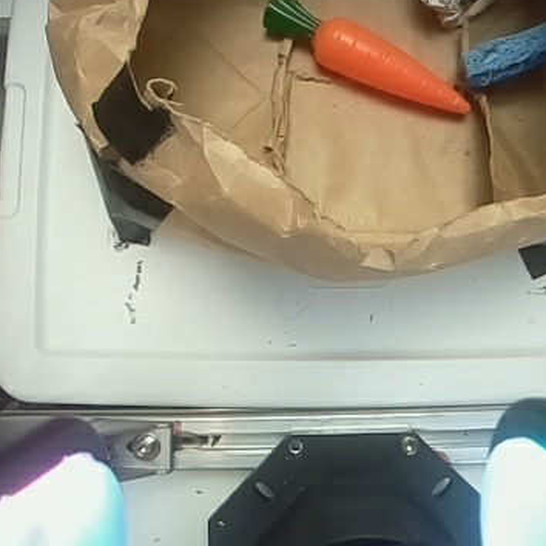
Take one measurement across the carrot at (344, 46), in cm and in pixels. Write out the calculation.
Physical span ≈ 12.8 cm
Edge pixels: (267, 8), (469, 109)
Span in the image = √((469 − 267)² + (109 − 8)²) = 226 px
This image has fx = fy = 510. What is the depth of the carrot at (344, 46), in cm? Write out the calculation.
Distance from the camera = focal length × physical span / span in the image = 510 × 12.8 / 226 = 28.9 cm
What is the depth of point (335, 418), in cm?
28.4
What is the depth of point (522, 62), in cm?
26.8
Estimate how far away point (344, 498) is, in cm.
24.5
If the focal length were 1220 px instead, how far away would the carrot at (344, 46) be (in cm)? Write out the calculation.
Distance from the camera = focal length × physical span / span in the image = 1220 × 12.8 / 226 = 69.1 cm
